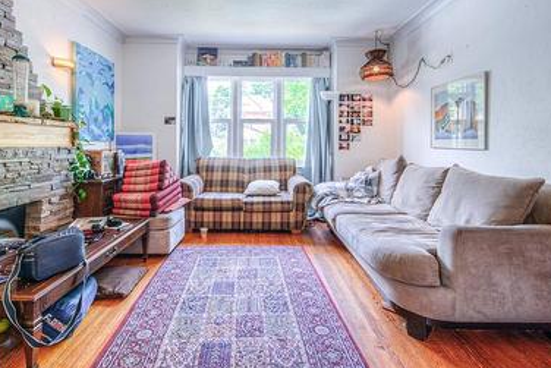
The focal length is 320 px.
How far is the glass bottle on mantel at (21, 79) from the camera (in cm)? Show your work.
Edges: (21, 54), (21, 104)
True span ≈ 35.6 cm
Span in pixels = 104 − 54 = 50 px
Depth = focal length × true span / span in pixels = 320 × 35.6 / 50 = 227.8 cm
